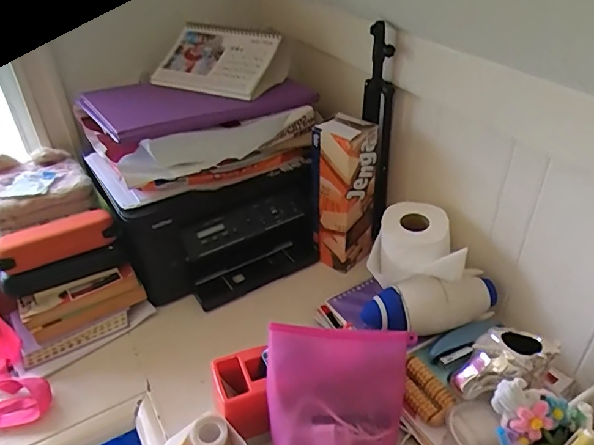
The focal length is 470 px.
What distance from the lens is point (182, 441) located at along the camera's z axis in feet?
1.79

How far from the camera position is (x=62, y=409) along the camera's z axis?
67.7 cm

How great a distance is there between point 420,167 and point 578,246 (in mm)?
287

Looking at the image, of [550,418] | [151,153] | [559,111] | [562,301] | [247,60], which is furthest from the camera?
[247,60]

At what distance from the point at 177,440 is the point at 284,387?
135 millimetres

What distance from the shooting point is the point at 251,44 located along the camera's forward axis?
35.02 inches

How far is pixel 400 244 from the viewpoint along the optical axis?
2.343 ft

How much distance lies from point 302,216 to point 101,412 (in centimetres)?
44.7

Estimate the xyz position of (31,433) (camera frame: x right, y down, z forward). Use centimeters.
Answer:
(-36.0, 28.6, 64.0)

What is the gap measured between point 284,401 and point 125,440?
67.4cm

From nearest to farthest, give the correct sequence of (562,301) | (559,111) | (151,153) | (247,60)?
(559,111)
(562,301)
(151,153)
(247,60)

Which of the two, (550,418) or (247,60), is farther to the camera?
(247,60)

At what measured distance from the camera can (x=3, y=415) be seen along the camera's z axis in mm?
664

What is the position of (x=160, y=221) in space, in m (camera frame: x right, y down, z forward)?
(-0.213, -0.001, 0.738)

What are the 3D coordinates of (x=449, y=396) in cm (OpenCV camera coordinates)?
(19.6, 22.4, 60.8)

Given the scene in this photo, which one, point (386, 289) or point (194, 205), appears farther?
point (194, 205)

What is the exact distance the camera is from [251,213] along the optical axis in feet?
2.77

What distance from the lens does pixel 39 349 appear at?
71.9cm

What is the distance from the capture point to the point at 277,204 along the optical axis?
0.88 metres

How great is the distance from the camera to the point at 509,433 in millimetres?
495

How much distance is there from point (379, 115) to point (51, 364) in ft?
2.16

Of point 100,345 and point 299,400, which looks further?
point 100,345

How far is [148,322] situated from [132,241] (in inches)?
5.76
